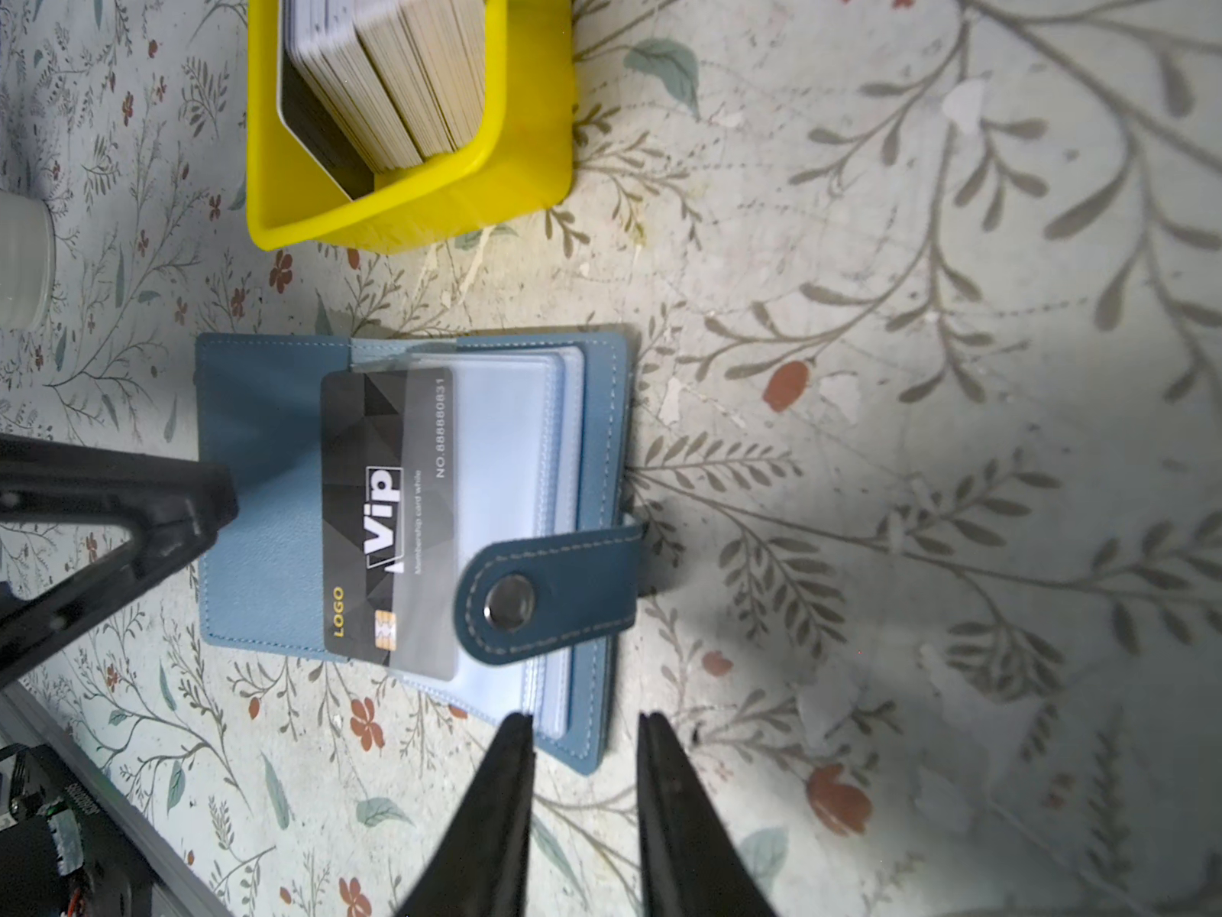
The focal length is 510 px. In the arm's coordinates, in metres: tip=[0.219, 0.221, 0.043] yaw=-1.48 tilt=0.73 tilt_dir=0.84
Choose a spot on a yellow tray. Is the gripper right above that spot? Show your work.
Yellow tray: at (507, 176)
Going straight down, the gripper lands at: (668, 681)
Offset right in the image ≈ -0.025 m
Offset up in the image ≈ 0.109 m
Image right, in the arm's axes = (cos(yaw), sin(yaw)) = (cos(-1.48), sin(-1.48)) = (0.091, -0.996)
Image up, in the arm's axes = (-sin(yaw), cos(yaw)) = (0.996, 0.091)
Move = offset right × image right + offset up × image up = -0.025 × (0.091, -0.996) + 0.109 × (0.996, 0.091) = (0.106, 0.035) m
New position = tip + move = (0.219, 0.221) + (0.106, 0.035) = (0.325, 0.256) m
Length of the move = √(0.106² + 0.035²) = 0.112 m
Lined up (within 0.02 m)? 0.112 ≥ 0.02, so no
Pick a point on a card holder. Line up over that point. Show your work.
Card holder: at (257, 377)
Going straight down, the gripper lands at: (668, 681)
Offset right in the image ≈ -0.117 m
Offset up in the image ≈ 0.074 m
Image right, in the arm's axes = (cos(yaw), sin(yaw)) = (cos(-1.48), sin(-1.48)) = (0.091, -0.996)
Image up, in the arm's axes = (-sin(yaw), cos(yaw)) = (0.996, 0.091)
Move = offset right × image right + offset up × image up = -0.117 × (0.091, -0.996) + 0.074 × (0.996, 0.091) = (0.063, 0.123) m
New position = tip + move = (0.219, 0.221) + (0.063, 0.123) = (0.282, 0.344) m
Length of the move = √(0.063² + 0.123²) = 0.138 m
Lined up to begin with (within 0.02 m)? 0.138 ≥ 0.02, so no
